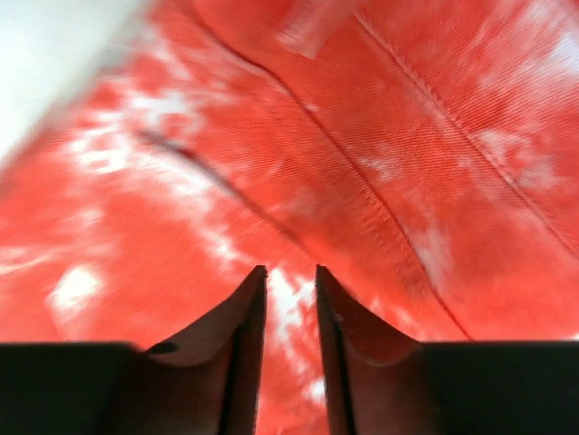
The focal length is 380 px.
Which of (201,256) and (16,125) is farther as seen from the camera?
(16,125)

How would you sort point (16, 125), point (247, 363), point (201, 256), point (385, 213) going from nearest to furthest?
point (247, 363)
point (385, 213)
point (201, 256)
point (16, 125)

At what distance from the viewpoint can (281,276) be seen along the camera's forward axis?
6.43 inches

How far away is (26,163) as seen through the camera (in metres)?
0.143

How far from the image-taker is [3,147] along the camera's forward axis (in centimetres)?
19.4

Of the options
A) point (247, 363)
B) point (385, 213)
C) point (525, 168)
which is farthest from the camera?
point (385, 213)

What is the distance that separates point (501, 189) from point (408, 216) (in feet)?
0.101

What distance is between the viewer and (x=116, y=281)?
0.607ft

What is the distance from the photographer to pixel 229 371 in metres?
0.068

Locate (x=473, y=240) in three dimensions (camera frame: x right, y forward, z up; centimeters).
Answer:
(6.4, 13.0, -0.8)

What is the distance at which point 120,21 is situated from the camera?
152 millimetres

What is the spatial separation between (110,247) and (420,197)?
0.135 meters

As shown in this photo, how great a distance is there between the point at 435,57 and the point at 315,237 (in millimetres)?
74

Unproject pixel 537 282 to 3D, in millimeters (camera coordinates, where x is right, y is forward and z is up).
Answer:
(85, 128, -22)

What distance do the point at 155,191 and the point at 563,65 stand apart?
14.0 centimetres

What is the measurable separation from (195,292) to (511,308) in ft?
0.433

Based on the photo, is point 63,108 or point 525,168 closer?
point 525,168

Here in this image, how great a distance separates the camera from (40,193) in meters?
0.149

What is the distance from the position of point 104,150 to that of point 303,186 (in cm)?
7.1

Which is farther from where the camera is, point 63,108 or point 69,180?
point 63,108

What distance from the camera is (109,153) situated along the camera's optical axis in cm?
13.5

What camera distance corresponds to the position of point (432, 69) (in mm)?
112

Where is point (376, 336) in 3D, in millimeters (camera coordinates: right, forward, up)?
(19, 81, -26)
